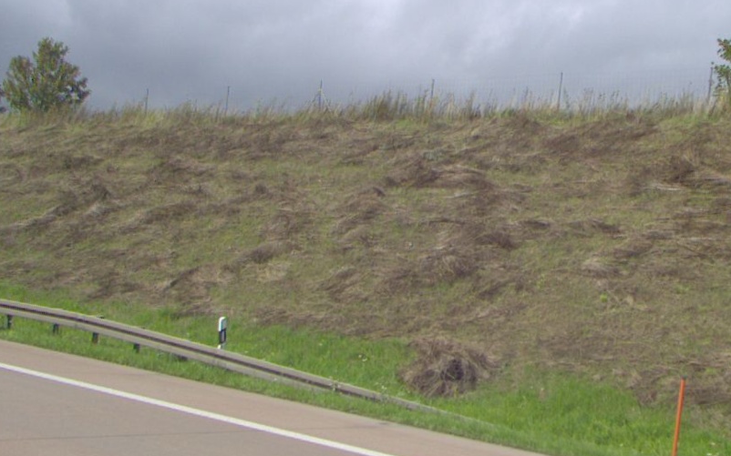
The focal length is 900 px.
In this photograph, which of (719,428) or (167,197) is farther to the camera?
(167,197)

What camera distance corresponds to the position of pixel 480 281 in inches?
826

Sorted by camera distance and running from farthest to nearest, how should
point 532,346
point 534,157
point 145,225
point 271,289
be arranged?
point 145,225 → point 534,157 → point 271,289 → point 532,346

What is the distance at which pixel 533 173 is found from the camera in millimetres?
26211

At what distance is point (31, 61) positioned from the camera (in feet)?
177

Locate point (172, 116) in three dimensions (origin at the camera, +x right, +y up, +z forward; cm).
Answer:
(-847, 466, 4172)

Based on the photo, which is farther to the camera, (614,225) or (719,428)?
(614,225)

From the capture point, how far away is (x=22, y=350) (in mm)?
17254

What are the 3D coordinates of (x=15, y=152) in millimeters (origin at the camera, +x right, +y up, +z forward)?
(-15705, 3182, 42855)

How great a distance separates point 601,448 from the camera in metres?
11.2

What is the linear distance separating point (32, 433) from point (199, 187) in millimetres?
23848

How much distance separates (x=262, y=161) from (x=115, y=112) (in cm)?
1403

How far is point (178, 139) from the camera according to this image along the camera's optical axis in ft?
125

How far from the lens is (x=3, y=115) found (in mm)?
49679

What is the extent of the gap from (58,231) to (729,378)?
2332cm

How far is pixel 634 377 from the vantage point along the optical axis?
16.1 metres

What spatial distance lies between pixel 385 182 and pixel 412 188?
1.14 metres

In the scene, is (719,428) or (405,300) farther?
(405,300)

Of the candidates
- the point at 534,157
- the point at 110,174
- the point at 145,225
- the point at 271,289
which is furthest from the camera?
the point at 110,174

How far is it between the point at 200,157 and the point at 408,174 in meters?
10.1

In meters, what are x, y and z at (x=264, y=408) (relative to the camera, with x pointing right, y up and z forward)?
(-1.42, -2.48, 12.84)

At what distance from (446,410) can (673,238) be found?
7871 millimetres

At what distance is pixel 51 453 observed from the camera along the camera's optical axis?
7.67 metres
